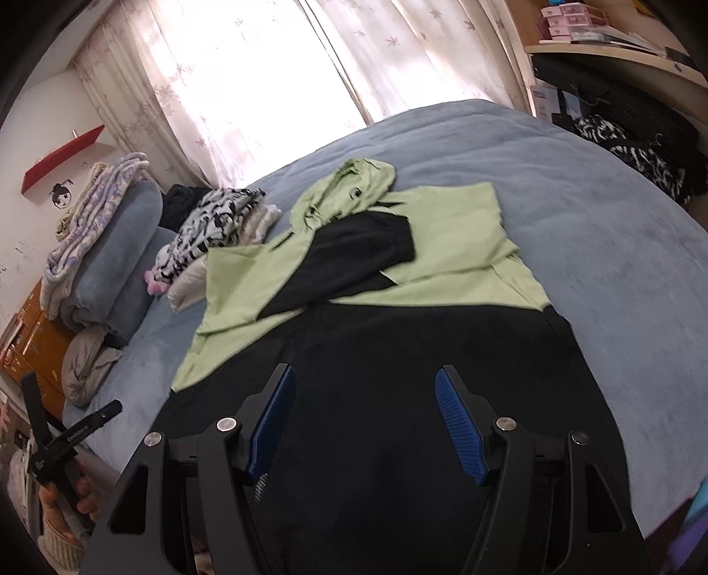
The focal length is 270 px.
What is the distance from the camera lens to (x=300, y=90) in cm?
134.4

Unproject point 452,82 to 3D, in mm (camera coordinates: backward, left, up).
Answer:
(-1159, -575, 1319)

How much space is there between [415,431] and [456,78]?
5.864 ft

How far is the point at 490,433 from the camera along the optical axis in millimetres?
70

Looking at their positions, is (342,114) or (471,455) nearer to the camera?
(471,455)

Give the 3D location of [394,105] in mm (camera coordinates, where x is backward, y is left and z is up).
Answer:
(-1406, -244, 1263)

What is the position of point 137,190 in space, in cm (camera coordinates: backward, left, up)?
(-97.5, 112.7, 57.2)

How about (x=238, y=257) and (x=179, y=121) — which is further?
(x=179, y=121)

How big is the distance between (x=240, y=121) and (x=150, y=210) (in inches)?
35.98

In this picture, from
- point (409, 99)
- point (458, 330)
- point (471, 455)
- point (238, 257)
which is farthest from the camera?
point (409, 99)

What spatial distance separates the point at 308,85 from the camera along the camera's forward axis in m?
1.32

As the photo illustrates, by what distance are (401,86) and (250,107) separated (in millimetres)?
1006

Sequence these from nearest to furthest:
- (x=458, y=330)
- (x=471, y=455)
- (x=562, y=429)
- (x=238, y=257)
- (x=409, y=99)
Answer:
1. (x=471, y=455)
2. (x=562, y=429)
3. (x=458, y=330)
4. (x=238, y=257)
5. (x=409, y=99)

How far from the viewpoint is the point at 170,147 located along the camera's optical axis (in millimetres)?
1527

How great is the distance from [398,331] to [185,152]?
2.20 metres

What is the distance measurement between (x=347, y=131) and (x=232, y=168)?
904 mm

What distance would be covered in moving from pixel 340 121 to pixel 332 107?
4.54 inches

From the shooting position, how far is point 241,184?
1.85 metres

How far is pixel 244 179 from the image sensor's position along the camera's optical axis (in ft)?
5.98

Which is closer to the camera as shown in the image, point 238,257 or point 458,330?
point 458,330

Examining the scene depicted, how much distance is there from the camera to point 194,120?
4.595ft

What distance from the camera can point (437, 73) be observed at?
1154 mm

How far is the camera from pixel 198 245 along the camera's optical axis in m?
0.76
